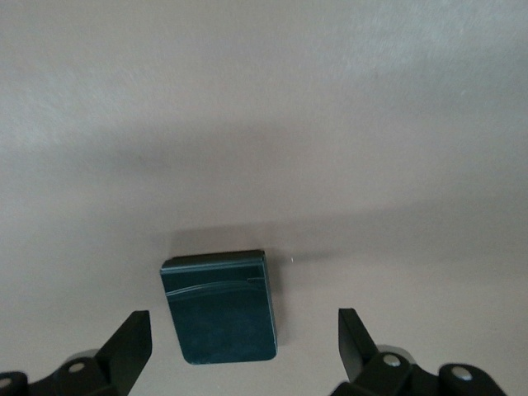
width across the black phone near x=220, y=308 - 0.07 m
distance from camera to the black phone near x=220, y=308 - 0.22 m
